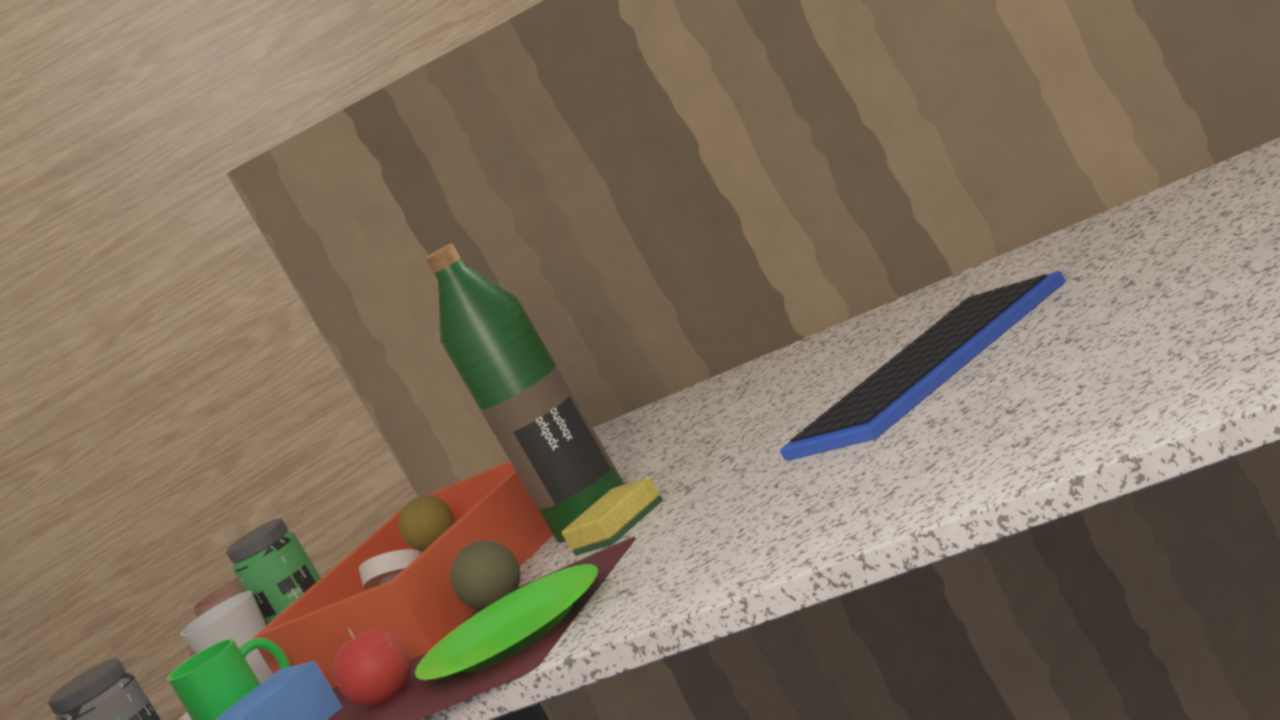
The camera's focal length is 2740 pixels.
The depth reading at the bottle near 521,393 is 8.8 feet.
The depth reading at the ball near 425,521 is 9.0 feet.
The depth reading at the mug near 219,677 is 8.5 feet.
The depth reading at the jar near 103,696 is 8.2 feet.
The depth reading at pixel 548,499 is 8.9 feet.
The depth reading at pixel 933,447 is 7.6 feet.
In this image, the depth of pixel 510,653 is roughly 7.9 feet.
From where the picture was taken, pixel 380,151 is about 10.4 feet away.
